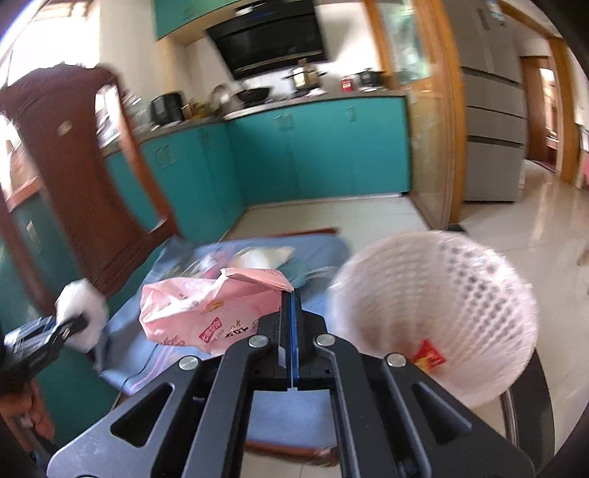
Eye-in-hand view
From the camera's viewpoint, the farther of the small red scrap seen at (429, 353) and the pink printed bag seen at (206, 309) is the small red scrap.
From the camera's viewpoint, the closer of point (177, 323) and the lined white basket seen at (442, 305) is point (177, 323).
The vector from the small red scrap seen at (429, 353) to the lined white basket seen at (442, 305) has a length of 9.7 centimeters.
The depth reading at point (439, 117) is 78.1 centimeters.
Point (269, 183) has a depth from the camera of 165.3 centimeters.
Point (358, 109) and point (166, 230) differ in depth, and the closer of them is point (166, 230).
